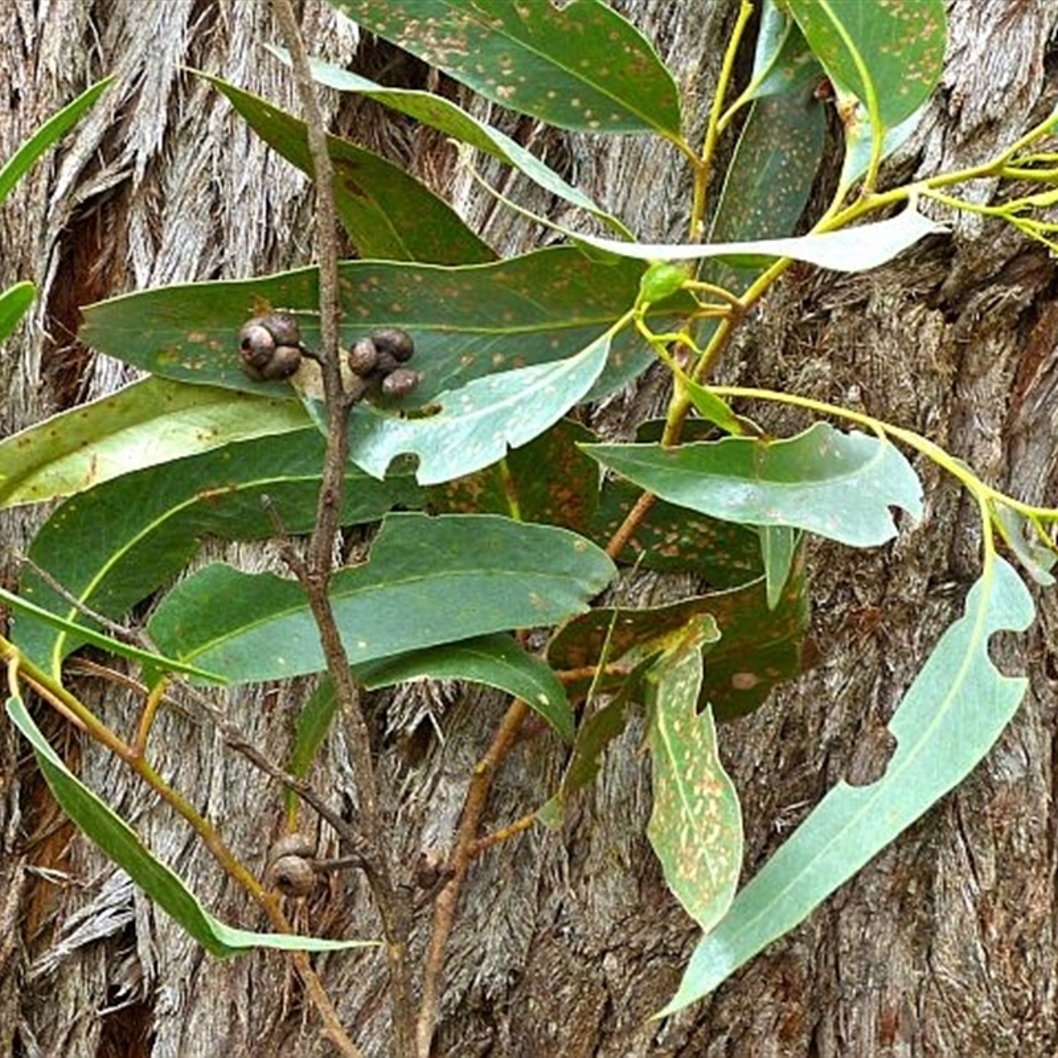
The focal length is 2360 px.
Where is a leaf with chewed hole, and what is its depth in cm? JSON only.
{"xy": [889, 802], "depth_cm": 43.4}
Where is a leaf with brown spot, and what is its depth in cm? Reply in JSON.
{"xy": [691, 784], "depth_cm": 45.7}
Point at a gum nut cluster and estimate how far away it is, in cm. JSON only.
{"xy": [385, 361], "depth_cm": 48.7}
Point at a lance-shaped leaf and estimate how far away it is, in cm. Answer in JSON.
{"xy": [388, 295], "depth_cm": 49.6}
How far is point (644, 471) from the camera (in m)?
0.457
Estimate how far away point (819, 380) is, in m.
0.537
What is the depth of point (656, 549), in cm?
51.9
